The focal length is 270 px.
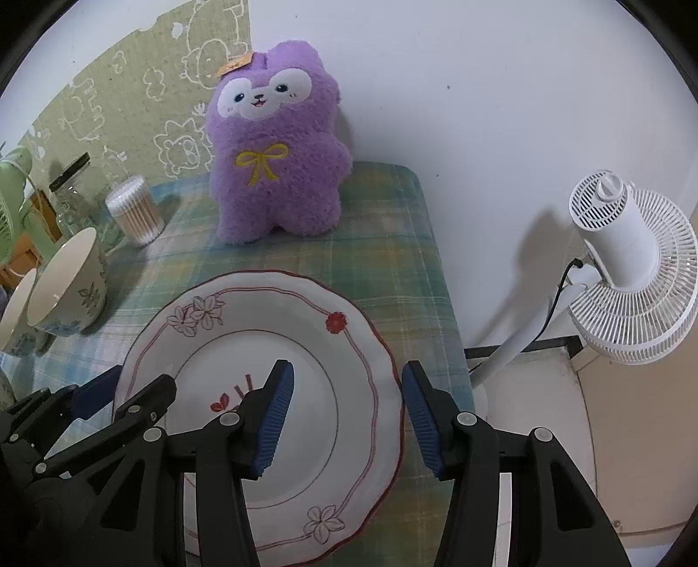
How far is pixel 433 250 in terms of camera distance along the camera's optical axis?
221 mm

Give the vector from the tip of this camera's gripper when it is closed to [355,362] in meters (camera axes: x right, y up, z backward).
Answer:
(0.003, 0.003, -0.009)

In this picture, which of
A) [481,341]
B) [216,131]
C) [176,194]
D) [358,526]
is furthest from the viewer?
[481,341]

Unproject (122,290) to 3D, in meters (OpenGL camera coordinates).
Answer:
(-0.241, 0.008, -0.214)

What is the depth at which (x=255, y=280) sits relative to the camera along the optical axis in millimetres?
167

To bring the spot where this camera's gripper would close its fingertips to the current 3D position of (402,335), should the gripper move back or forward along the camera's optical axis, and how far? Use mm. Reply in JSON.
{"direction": "forward", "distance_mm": 45}

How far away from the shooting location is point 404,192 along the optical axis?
274 millimetres

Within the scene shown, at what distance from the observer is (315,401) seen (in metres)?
0.14

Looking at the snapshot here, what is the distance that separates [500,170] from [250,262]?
36.6 cm

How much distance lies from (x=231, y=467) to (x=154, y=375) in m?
0.12

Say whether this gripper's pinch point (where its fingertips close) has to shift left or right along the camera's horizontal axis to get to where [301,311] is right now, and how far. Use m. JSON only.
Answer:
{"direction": "left", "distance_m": 0.028}

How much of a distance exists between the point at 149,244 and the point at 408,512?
35.6cm

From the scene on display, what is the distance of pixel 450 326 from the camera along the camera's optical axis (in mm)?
177

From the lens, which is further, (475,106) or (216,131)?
(475,106)

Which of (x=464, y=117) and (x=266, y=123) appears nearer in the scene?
(x=266, y=123)

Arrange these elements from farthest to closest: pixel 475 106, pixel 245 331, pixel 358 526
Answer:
pixel 475 106 > pixel 245 331 > pixel 358 526

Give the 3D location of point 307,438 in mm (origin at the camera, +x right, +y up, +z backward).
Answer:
(-22, -77, -133)

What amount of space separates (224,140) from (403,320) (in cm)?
21.0

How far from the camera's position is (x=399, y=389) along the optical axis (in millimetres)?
121

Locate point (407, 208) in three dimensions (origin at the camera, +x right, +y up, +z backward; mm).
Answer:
(61, 91, -257)

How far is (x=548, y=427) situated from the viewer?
0.70 metres

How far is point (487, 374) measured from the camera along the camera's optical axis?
53.7 centimetres

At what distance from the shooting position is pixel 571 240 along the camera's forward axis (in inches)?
16.15

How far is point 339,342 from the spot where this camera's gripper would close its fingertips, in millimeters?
22

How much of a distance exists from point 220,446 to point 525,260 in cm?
59.3

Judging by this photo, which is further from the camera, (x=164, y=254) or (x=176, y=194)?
(x=176, y=194)

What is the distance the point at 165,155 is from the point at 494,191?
0.51m
